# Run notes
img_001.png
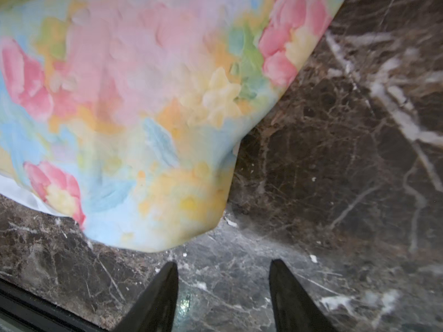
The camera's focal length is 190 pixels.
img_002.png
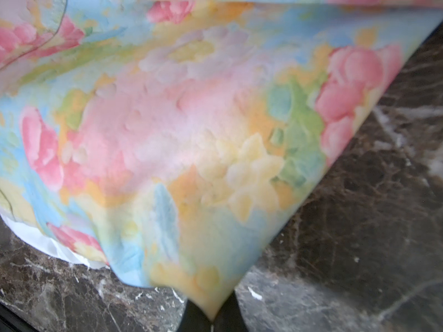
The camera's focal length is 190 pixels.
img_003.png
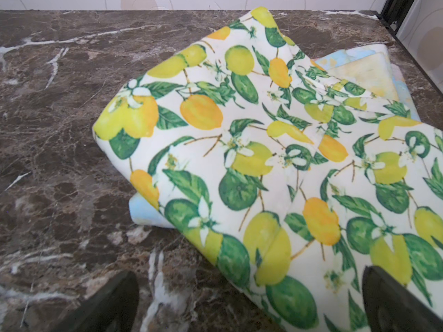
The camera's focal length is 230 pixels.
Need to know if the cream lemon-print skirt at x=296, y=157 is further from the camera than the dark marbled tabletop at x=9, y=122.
No
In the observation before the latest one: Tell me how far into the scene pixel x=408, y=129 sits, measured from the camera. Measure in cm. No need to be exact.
9 centimetres
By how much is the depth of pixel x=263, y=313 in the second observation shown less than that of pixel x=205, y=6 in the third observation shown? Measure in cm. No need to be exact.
25 centimetres
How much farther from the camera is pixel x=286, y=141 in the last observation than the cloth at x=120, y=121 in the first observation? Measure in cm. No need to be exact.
6 centimetres
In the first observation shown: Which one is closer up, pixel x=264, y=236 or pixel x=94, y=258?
Pixel x=264, y=236
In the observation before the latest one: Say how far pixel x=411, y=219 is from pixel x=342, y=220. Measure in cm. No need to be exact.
3 centimetres
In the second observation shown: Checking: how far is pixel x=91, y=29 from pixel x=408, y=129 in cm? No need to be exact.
18 centimetres
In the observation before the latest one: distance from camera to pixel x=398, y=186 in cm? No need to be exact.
9 centimetres
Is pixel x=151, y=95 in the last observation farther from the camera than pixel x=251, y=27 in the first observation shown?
Yes
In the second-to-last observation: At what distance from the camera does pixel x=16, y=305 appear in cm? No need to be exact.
23 centimetres
